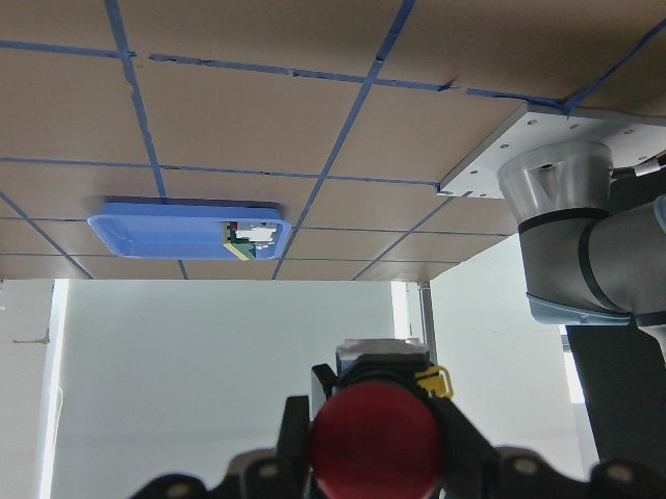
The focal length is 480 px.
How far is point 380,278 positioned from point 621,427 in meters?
0.775

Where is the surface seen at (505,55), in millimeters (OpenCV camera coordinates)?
(164, -189, 475)

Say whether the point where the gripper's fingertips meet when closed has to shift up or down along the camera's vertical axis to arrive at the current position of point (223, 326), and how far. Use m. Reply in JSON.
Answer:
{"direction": "down", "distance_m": 0.322}

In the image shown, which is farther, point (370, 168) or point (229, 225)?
point (229, 225)

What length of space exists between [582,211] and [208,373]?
197.1cm

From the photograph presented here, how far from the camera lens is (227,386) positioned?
224.8 cm

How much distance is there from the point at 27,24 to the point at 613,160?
2.398 feet

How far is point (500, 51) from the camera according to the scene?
0.469 meters

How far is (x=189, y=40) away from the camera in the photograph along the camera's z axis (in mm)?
430

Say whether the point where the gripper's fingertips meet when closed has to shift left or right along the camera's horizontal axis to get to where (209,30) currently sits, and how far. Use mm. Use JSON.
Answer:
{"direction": "left", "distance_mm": 124}

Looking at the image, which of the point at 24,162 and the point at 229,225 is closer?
the point at 24,162

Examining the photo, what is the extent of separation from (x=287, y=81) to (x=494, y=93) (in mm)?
230

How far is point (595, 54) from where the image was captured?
48.1cm

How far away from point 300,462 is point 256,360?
2.247 metres

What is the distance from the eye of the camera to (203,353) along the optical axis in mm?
2252

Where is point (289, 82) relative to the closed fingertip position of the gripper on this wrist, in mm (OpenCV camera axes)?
(-62, -230, 340)

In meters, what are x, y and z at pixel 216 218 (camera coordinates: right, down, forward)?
(-0.207, -0.047, 0.816)

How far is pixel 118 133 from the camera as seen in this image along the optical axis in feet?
1.897

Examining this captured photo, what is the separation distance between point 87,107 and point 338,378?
0.481m

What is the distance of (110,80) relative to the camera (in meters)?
0.480

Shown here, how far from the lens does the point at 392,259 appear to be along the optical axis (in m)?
1.235

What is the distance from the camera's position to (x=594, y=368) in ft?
4.462

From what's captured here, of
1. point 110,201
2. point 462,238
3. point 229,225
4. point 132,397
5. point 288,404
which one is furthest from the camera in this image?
point 132,397

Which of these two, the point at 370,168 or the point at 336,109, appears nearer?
the point at 336,109

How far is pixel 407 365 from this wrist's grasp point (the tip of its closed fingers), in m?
0.032

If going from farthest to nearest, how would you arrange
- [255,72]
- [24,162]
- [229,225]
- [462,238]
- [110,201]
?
[462,238] → [229,225] → [110,201] → [24,162] → [255,72]

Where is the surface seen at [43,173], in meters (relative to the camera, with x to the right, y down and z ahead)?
(-0.411, -0.102, 0.666)
